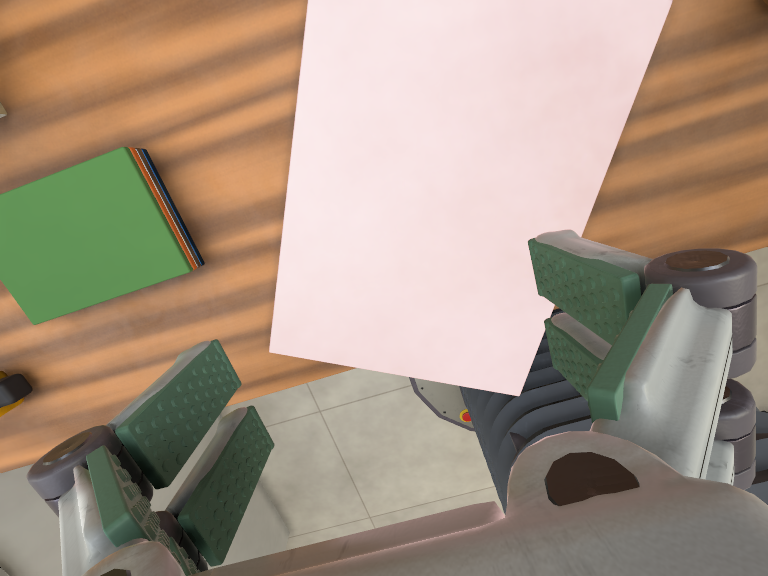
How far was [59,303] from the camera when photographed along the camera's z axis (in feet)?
1.131

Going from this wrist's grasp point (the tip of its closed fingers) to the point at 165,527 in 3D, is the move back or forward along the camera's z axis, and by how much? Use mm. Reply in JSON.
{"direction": "back", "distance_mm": 39}

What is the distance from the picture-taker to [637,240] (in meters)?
0.359

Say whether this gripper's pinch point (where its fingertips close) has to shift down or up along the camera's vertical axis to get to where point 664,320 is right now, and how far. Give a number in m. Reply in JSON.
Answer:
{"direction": "up", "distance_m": 0.018}

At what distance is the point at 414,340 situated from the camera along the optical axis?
1.274 ft

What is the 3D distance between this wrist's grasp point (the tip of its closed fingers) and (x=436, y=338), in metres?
0.269

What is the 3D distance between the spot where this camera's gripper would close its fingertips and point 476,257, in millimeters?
256

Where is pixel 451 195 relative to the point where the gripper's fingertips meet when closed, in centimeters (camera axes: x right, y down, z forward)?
(6.5, -11.4, 21.1)

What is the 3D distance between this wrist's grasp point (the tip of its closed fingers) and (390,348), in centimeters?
26.8

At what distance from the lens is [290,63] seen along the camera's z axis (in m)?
0.307

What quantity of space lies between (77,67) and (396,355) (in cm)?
40.6

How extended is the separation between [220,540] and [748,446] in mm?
129

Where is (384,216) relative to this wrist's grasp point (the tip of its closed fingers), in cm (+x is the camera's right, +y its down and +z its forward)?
(-0.1, -9.5, 21.7)

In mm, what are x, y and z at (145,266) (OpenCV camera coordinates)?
(-230, -21, 333)

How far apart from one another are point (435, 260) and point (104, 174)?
12.37 inches

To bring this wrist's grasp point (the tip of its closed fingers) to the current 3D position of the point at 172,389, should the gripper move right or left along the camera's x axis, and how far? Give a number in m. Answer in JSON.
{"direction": "left", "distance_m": 0.062}

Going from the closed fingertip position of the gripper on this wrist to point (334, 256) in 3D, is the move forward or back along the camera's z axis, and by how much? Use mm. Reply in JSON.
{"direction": "forward", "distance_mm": 230}

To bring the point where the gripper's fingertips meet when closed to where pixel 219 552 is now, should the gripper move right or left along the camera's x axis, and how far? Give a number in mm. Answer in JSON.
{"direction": "left", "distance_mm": 48}

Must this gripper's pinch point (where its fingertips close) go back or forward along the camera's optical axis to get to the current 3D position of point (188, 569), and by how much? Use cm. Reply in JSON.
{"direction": "back", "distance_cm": 5.1}

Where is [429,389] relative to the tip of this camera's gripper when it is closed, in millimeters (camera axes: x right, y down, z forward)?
(134, 278, 899)
